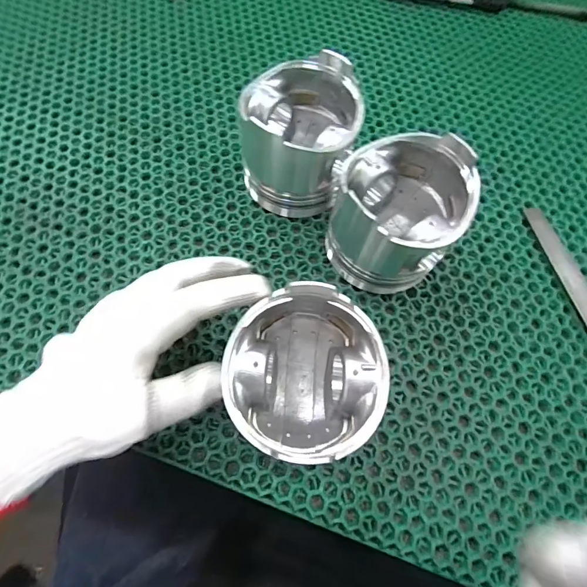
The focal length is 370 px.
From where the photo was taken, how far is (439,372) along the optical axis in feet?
0.91

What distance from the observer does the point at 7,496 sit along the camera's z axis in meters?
0.18

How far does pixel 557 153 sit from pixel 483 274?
166 mm

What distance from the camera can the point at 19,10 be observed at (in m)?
0.41

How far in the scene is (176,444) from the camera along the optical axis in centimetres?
25.4

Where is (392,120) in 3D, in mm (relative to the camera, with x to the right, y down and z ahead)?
(98, -172, 370)

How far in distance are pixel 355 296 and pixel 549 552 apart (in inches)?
7.66

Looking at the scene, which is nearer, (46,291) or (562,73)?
(46,291)

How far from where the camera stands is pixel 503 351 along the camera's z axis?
0.936 ft

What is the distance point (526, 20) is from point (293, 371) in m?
0.50

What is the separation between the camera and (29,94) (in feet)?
1.19

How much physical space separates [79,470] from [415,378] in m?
0.39

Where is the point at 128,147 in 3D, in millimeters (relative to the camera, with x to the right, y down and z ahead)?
(-152, -135, 342)

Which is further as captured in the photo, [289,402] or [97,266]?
[97,266]

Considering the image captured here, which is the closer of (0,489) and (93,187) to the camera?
(0,489)

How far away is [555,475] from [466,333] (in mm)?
110

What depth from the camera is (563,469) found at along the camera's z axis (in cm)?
25.7

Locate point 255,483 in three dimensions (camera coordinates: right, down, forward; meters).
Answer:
(-0.025, 0.125, 0.245)

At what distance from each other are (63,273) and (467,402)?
1.063 feet

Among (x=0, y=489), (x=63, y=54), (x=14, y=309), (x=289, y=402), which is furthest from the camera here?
(x=63, y=54)

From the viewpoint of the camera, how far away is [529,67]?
409 mm

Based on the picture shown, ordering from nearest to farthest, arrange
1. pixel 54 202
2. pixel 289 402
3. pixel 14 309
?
pixel 289 402
pixel 14 309
pixel 54 202

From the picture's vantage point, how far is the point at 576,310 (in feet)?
0.97
